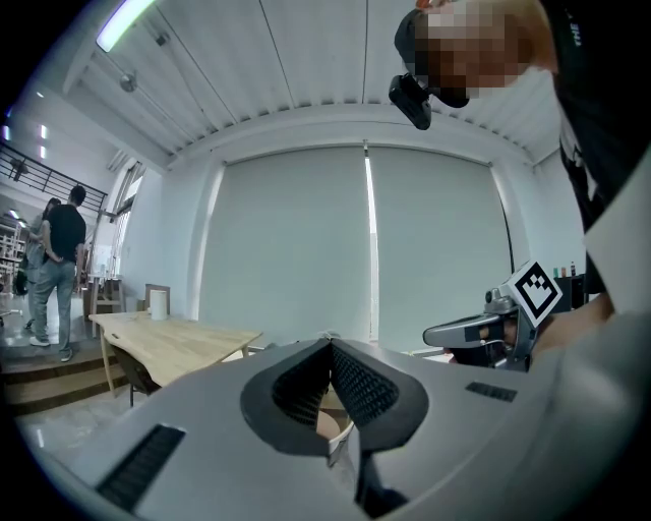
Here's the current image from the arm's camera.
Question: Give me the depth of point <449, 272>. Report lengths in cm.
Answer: 114.6 centimeters

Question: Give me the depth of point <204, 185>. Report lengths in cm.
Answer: 135.6 centimeters

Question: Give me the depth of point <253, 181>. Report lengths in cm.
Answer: 147.6 centimeters

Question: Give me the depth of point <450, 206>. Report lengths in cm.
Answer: 122.3 centimeters

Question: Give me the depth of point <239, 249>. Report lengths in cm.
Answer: 138.4 centimeters

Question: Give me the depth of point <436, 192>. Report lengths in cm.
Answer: 125.5 centimeters

